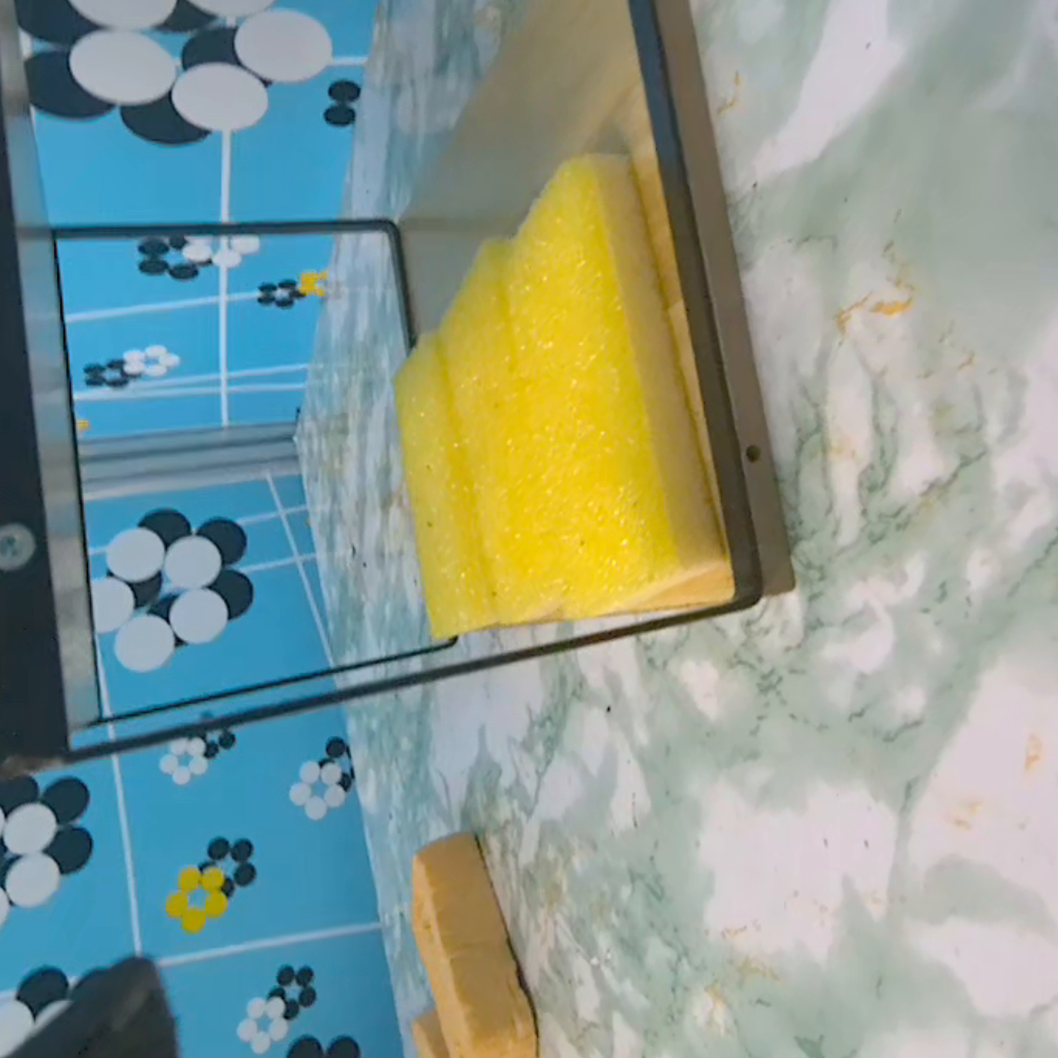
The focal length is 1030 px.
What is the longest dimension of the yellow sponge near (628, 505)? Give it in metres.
0.117 metres
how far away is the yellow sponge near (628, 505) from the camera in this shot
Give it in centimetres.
27.6 centimetres
